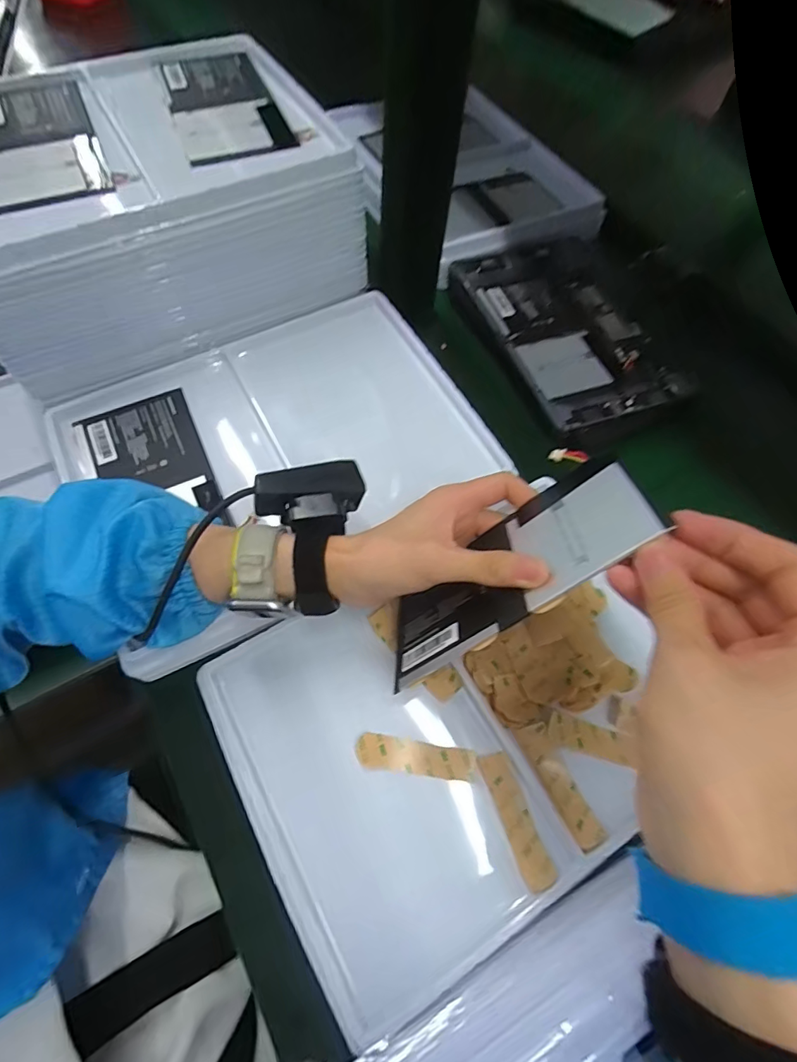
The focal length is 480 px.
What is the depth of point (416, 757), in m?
0.321
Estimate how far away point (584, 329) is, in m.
0.501
